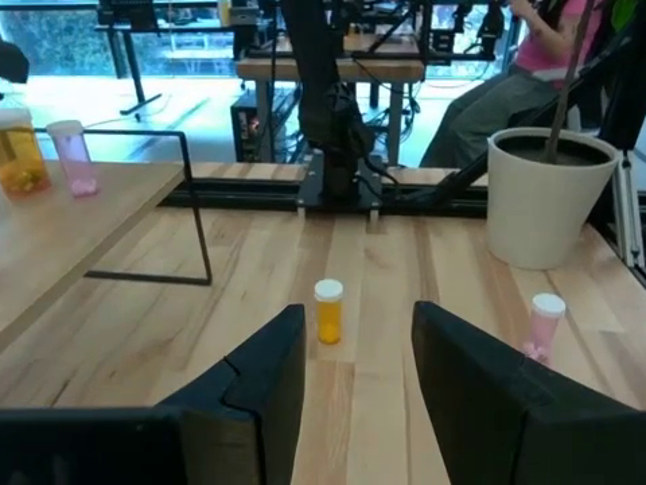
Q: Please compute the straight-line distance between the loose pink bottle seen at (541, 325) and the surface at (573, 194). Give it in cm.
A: 16.5
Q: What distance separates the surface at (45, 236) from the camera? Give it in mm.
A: 316
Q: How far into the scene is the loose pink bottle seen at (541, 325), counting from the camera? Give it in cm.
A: 38.5
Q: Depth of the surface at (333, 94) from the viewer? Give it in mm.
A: 562
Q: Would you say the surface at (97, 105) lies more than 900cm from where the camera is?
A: No
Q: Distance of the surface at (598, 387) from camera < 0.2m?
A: No
